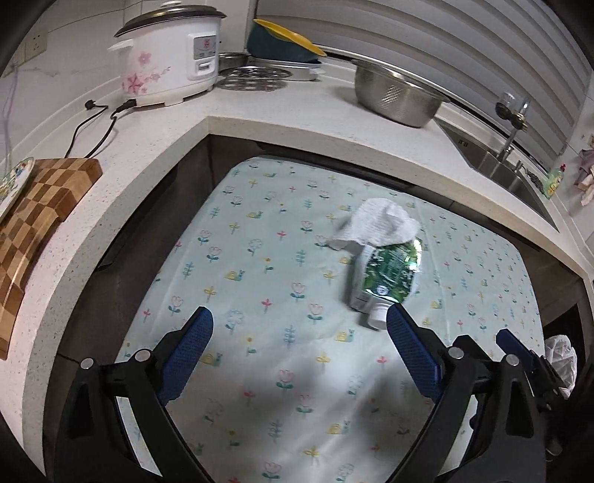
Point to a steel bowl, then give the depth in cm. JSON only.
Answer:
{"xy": [395, 93], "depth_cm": 39.9}

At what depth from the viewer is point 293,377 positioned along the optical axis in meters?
0.19

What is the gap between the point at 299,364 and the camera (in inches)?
7.67

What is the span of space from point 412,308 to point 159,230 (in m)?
0.37

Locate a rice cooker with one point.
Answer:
[169, 55]

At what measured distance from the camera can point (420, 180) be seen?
1.171 ft

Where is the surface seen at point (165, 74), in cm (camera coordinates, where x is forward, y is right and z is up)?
(29.5, -25.4, 32.0)

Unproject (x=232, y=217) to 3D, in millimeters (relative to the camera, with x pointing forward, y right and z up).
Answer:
(301, -88, 32)

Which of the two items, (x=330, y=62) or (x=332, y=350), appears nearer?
(x=332, y=350)

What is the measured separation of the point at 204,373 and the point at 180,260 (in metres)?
0.14

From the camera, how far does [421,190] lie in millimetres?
380

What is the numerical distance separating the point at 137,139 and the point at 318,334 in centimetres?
38.6

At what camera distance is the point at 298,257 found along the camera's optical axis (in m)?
0.27

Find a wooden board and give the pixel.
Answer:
(33, 207)

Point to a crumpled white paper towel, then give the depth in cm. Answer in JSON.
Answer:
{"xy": [378, 224], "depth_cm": 26.3}

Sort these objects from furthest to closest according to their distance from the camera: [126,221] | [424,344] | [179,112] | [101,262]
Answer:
1. [179,112]
2. [126,221]
3. [101,262]
4. [424,344]

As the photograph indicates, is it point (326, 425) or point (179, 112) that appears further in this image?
point (179, 112)

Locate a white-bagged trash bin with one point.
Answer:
(562, 356)

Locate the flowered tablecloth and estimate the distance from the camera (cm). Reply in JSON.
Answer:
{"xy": [259, 282], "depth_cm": 24.6}

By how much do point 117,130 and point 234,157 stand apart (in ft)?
0.84

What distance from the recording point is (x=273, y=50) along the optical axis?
48.1 centimetres

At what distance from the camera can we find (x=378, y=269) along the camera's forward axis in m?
0.24

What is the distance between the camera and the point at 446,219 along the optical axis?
1.207 ft
